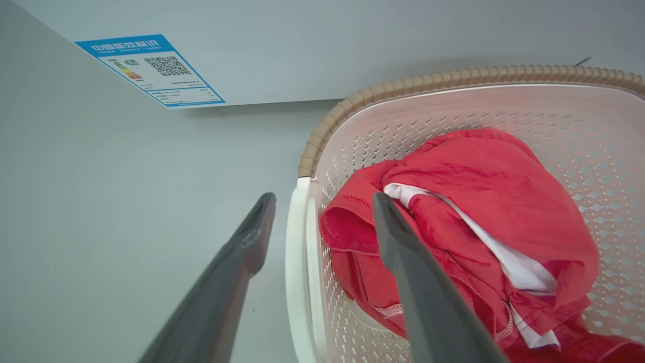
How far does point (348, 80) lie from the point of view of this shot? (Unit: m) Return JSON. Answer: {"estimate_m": 0.252}
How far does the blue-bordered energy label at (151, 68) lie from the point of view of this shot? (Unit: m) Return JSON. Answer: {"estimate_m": 0.216}
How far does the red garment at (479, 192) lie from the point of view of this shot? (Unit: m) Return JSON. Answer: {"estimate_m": 0.194}
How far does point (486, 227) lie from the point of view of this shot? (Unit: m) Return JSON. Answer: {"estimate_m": 0.180}
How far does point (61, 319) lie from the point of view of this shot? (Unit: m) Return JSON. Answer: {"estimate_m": 0.282}
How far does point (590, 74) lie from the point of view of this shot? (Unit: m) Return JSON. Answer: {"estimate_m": 0.151}
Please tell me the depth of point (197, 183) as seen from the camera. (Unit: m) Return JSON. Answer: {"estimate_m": 0.312}
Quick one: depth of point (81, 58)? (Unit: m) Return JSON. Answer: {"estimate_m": 0.331}
